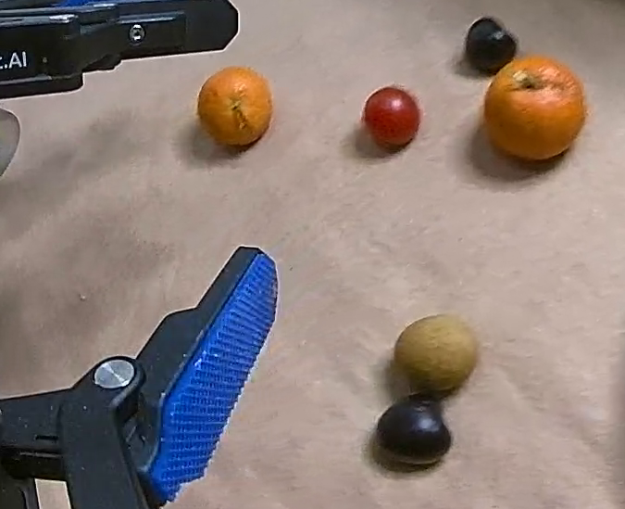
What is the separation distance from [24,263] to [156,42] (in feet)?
0.567

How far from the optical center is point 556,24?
239 millimetres

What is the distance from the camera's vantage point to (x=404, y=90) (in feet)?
0.833

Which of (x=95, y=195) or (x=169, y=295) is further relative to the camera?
(x=95, y=195)

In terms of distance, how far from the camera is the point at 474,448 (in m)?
0.175

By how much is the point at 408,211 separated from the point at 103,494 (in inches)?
7.03

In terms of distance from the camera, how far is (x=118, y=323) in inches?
9.69

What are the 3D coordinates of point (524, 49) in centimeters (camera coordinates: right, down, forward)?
(9.8, -9.4, 24.0)

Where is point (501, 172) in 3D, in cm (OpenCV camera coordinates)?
(7.5, -3.2, 21.8)

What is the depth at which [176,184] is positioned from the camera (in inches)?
10.81

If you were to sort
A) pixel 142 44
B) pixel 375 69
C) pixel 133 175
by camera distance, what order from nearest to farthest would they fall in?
pixel 142 44 < pixel 375 69 < pixel 133 175

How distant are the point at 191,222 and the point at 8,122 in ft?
0.317

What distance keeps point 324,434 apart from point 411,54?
180 millimetres

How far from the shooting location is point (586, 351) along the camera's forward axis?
17.6cm

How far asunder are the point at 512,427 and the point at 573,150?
0.114 m

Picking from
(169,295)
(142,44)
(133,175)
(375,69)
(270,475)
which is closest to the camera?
(142,44)

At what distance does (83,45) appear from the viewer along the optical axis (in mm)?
140

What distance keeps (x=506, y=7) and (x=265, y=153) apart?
0.141 metres

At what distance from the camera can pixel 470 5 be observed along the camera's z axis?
0.264 metres

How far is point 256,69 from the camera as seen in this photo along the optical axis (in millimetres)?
294

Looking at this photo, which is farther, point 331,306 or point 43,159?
point 43,159

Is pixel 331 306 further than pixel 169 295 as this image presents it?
No

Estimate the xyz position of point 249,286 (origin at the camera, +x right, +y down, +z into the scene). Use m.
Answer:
(-0.013, 0.006, 0.113)
